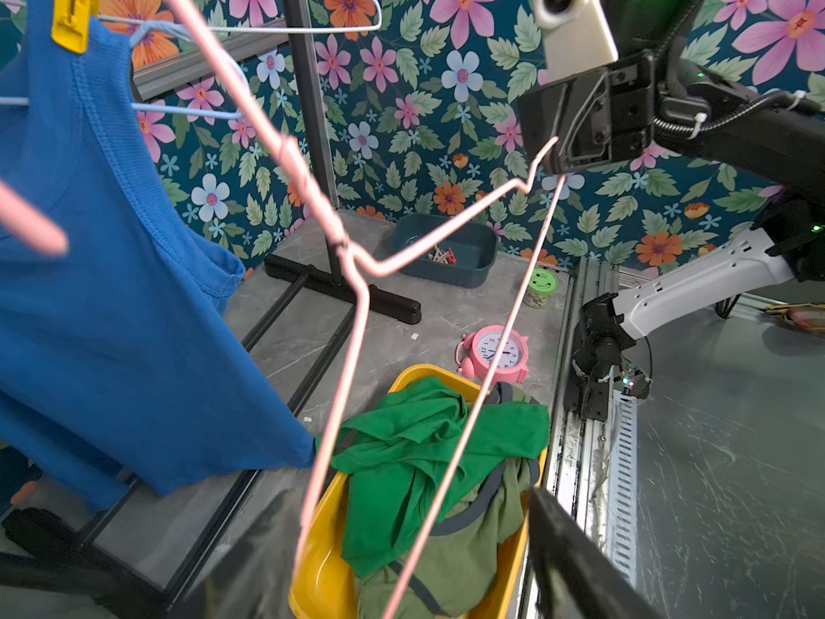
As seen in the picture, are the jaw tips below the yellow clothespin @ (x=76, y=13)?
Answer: Yes
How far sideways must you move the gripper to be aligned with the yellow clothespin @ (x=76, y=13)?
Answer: 17.5 cm left
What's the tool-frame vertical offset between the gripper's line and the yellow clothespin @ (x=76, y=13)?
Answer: 13.4 cm up
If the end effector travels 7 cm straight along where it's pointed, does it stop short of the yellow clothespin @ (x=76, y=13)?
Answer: Yes
